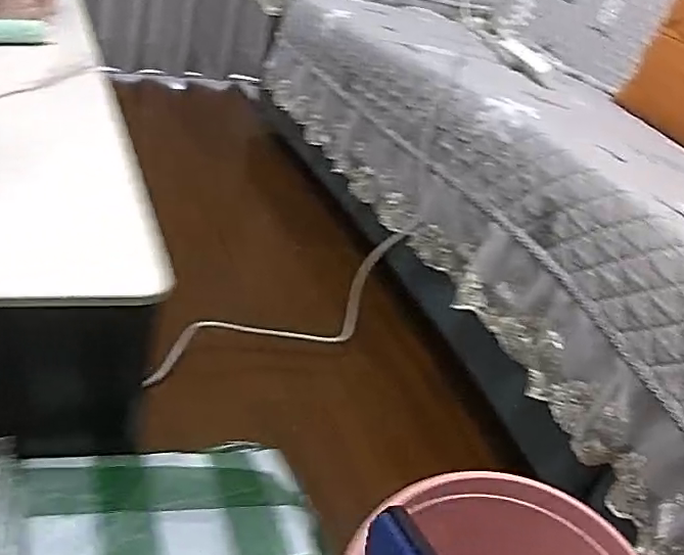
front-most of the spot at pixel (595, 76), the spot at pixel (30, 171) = spot at pixel (30, 171)
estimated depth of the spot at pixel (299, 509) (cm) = 30
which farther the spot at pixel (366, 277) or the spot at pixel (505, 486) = spot at pixel (366, 277)
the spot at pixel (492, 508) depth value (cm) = 41
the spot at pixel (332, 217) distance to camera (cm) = 135
